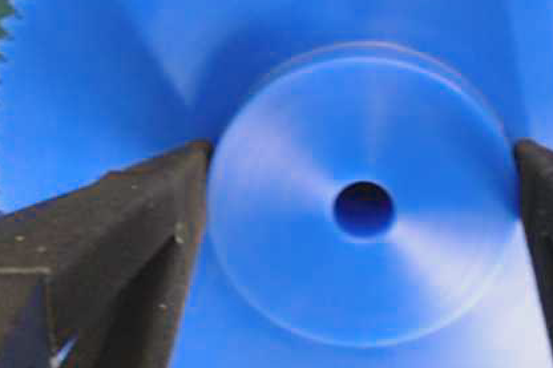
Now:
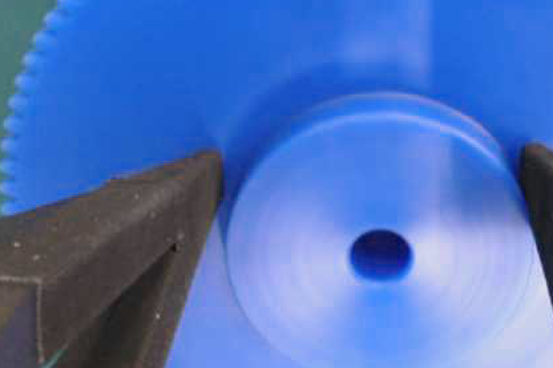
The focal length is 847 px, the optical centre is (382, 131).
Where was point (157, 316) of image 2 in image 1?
moved
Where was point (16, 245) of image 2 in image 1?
on the gripper
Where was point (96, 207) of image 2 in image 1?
on the gripper
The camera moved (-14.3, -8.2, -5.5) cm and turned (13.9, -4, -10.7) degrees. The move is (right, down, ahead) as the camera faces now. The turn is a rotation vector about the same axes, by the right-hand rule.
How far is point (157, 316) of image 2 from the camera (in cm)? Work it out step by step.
Match in image 1: it moved, so can't triangulate
Estimated depth ≈ 13.7 cm
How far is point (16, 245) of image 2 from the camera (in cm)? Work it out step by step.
Match in image 1: it moves with the camera, so can't triangulate
Estimated depth ≈ 10.6 cm
